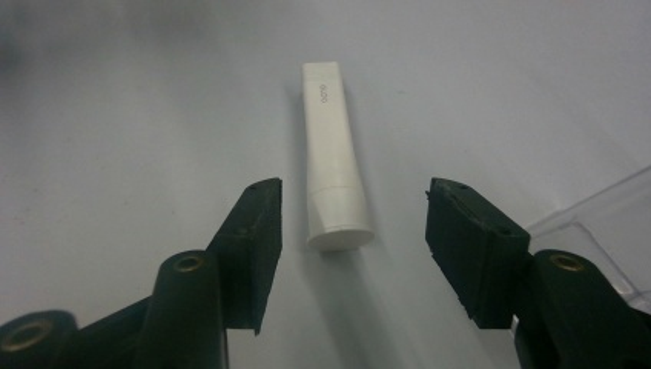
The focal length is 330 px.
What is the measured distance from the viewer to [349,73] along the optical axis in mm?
186

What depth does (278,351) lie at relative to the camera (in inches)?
4.99

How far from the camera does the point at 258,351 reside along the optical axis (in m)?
0.13

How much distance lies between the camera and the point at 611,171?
0.16m

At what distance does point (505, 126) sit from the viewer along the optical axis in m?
0.17

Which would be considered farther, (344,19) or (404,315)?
(344,19)

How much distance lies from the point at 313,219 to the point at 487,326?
7.0cm

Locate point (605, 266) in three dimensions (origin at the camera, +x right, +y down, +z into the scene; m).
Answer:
(0.120, 0.035, 0.142)

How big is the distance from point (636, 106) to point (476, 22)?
98 millimetres

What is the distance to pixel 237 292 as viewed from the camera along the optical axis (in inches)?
2.78

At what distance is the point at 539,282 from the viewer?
0.06 metres

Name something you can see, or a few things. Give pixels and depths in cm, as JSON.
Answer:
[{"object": "small white tube", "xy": [332, 174], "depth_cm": 13.4}]

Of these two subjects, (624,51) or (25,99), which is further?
(624,51)

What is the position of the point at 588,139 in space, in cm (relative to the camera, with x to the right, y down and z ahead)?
(13.6, -2.3, 17.1)

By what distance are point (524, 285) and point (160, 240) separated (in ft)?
0.45

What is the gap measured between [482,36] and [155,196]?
8.02 inches

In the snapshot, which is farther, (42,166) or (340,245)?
(42,166)

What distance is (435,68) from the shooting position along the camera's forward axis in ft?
0.62
